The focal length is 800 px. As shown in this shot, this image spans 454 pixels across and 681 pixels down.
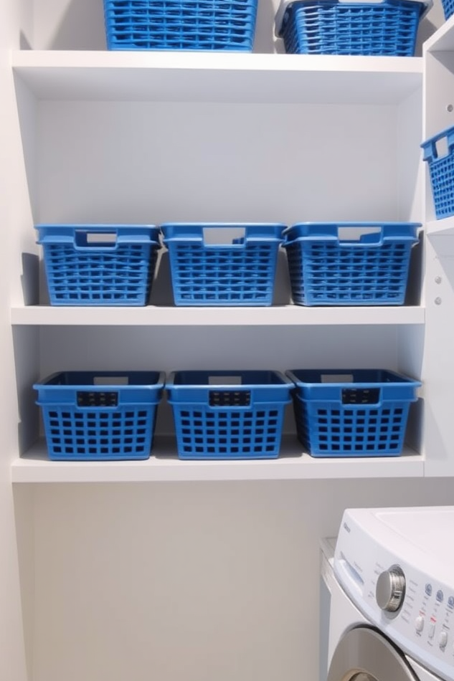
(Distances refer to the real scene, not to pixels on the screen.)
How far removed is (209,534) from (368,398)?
60cm

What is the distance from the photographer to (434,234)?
6.39ft

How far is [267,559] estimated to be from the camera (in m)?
2.29

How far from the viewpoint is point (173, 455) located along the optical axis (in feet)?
6.75

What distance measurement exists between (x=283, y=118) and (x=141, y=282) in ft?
2.19

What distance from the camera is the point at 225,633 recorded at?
2297 mm

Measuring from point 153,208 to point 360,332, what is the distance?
26.8 inches

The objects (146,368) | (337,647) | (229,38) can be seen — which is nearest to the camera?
(337,647)

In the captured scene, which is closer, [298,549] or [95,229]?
[95,229]

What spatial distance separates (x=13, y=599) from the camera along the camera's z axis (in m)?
2.00

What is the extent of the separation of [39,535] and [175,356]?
2.04 ft

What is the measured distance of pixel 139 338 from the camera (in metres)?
2.26

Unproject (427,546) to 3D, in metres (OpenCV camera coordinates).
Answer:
(0.36, 0.37, 1.45)

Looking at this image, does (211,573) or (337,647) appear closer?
(337,647)

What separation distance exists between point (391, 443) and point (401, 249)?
487mm

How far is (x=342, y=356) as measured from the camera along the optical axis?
228 cm

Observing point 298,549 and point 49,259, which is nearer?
point 49,259

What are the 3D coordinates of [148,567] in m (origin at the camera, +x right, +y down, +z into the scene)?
(-0.22, 0.64, 2.28)

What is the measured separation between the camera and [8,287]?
6.31 feet

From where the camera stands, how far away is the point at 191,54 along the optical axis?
188 centimetres

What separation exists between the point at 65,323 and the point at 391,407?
32.2 inches

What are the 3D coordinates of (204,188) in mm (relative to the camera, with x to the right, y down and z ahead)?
(-61, -423, 2232)

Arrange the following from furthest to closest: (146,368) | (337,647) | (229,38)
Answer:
(146,368) → (229,38) → (337,647)
